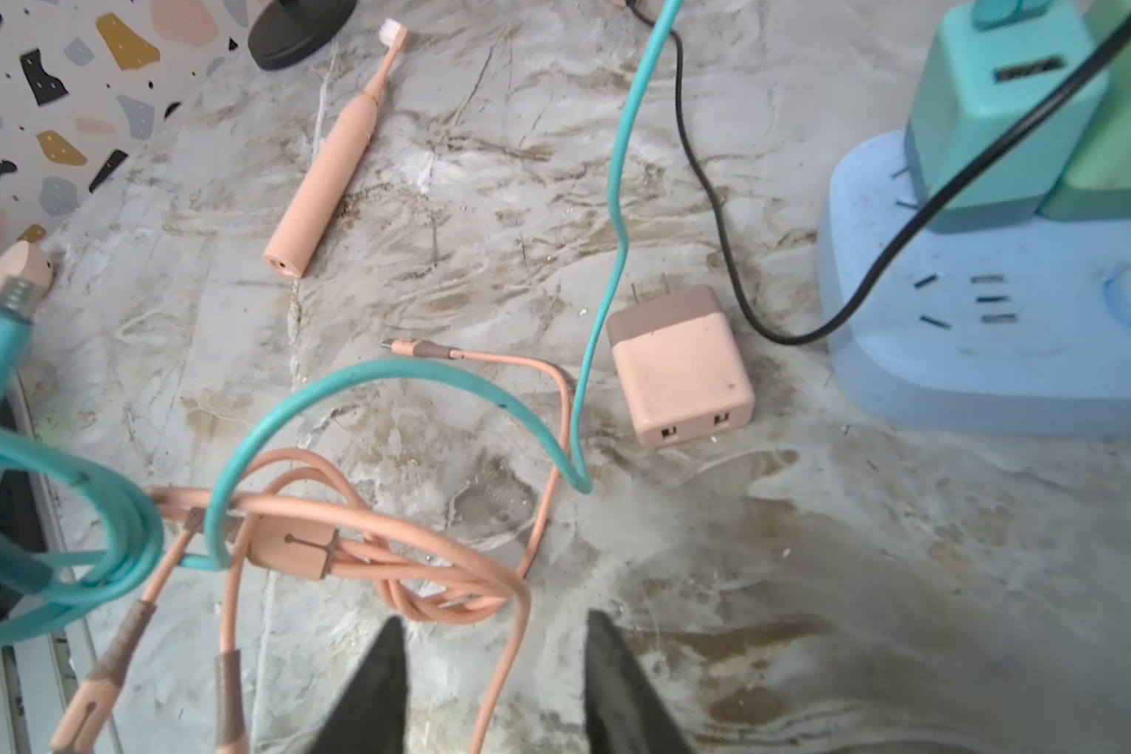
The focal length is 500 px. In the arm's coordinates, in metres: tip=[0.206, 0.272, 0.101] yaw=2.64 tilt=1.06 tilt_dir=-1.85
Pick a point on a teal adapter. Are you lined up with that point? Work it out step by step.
Teal adapter: pixel (995, 102)
Going straight down, the gripper lands at: (594, 662)
Gap right in the picture ≈ 0.124 m
Gap up in the picture ≈ 0.107 m
Picture right, in the arm's axes = (cos(yaw), sin(yaw)) = (cos(2.64), sin(2.64)) = (-0.877, 0.481)
Picture up, in the arm's axes = (-sin(yaw), cos(yaw)) = (-0.481, -0.877)
Move = gap right × picture right + gap up × picture up = 0.124 × (-0.877, 0.481) + 0.107 × (-0.481, -0.877) = (-0.160, -0.034) m
Goal = tip + move = (0.206, 0.272) + (-0.160, -0.034) = (0.046, 0.238) m
Distance to move = √((-0.160)² + (-0.034)²) = 0.164 m
Lined up (within 0.02 m)? 0.164 ≥ 0.02, so no
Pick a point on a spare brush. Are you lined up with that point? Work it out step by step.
Spare brush: pixel (322, 169)
Going straight down, the gripper lands at: (594, 662)
Gap right in the picture ≈ -0.144 m
Gap up in the picture ≈ 0.253 m
Picture right, in the arm's axes = (cos(yaw), sin(yaw)) = (cos(2.64), sin(2.64)) = (-0.877, 0.481)
Picture up, in the arm's axes = (-sin(yaw), cos(yaw)) = (-0.481, -0.877)
Move = gap right × picture right + gap up × picture up = -0.144 × (-0.877, 0.481) + 0.253 × (-0.481, -0.877) = (0.005, -0.291) m
Goal = tip + move = (0.206, 0.272) + (0.005, -0.291) = (0.211, -0.019) m
Distance to move = √(0.005² + (-0.291)²) = 0.291 m
Lined up (within 0.02 m)? 0.291 ≥ 0.02, so no
